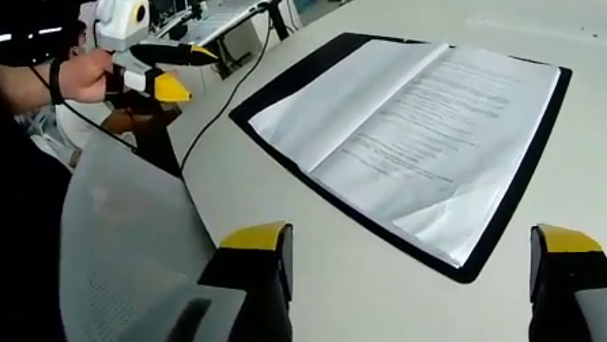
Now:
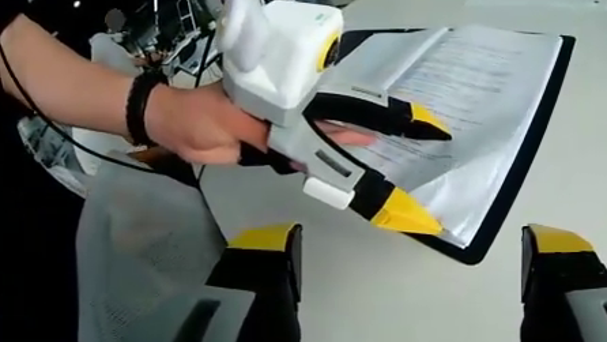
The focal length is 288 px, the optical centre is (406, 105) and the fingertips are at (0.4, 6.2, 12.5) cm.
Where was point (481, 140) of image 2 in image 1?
[478, 162]
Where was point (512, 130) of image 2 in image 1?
[509, 154]
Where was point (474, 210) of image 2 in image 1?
[469, 233]
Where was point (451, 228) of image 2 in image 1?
[446, 249]
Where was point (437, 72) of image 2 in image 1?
[436, 91]
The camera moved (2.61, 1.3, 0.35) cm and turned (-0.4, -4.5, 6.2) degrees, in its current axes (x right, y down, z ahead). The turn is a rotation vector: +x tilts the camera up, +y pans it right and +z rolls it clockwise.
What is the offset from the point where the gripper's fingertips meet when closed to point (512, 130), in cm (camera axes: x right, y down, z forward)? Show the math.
Same point in image 1: (509, 154)
Lens distortion: small
Corrected for the turn = (509, 154) rotated by (0.4, 4.5, -6.2) degrees = (540, 140)
Parallax in x = 540 - 512 = 28 px
Pixels from centre = 540 - 406 = 134 px
Depth = (focal length · move right - pixels from centre · move ahead) / parallax = (288 · 2.61 - 134 · 0.35) / 28 = (751.68 - 46.9) / 28 = 704.78 / 28 = 25.2 cm
Right of the camera ≈ 9.8 cm
Down from the camera ≈ 2.3 cm
From the fingertips = (right, down, depth) - fingertips = (9.8, 2.3, 25.2) - (0.4, 6.2, 12.5) = (9.4, -3.9, 12.7) cm
Between the fingers? no
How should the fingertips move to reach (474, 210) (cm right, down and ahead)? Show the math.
Same point in image 1: (469, 233)
Lens distortion: too large to triangulate
Estimated depth ≈ 20.1 cm
Right of the camera ≈ 5.1 cm
Down from the camera ≈ 7.9 cm
From the fingertips = (right, down, depth) - fingertips = (5.1, 7.9, 20.1) - (0.4, 6.2, 12.5) = (4.7, 1.7, 7.6) cm
Between the fingers? no
